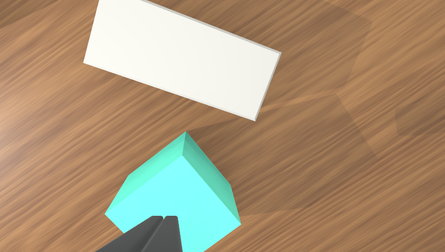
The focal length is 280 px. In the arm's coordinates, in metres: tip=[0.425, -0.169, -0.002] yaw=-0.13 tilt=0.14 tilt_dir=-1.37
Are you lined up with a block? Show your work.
Block: pixel (181, 55)
Where the gripper would land: (169, 206)
Error right in the picture ≈ 0.007 m
Error up in the picture ≈ 0.079 m
Picture right, in the arm's axes = (cos(yaw), sin(yaw)) = (cos(-0.13), sin(-0.13)) = (0.992, -0.130)
Picture up, in the arm's axes = (-sin(yaw), cos(yaw)) = (0.130, 0.992)
Move = error right × picture right + error up × picture up = 0.007 × (0.992, -0.130) + 0.079 × (0.130, 0.992) = (0.017, 0.077) m
Target = tip + move = (0.425, -0.169) + (0.017, 0.077) = (0.442, -0.092) m
Length of the move = √(0.017² + 0.077²) = 0.079 m
Lined up (within 0.02 m)? 0.079 ≥ 0.02, so no
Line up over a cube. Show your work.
Cube: pixel (179, 194)
Where the gripper would land: (169, 206)
Error right in the picture ≈ 0.005 m
Error up in the picture ≈ 0.007 m
Picture right, in the arm's axes = (cos(yaw), sin(yaw)) = (cos(-0.13), sin(-0.13)) = (0.992, -0.130)
Picture up, in the arm's axes = (-sin(yaw), cos(yaw)) = (0.130, 0.992)
Move = error right × picture right + error up × picture up = 0.005 × (0.992, -0.130) + 0.007 × (0.130, 0.992) = (0.006, 0.006) m
Target = tip + move = (0.425, -0.169) + (0.006, 0.006) = (0.431, -0.163) m
Length of the move = √(0.006² + 0.006²) = 0.008 m
Lined up to begin with (within 0.02 m)? 0.008 < 0.02, so yes
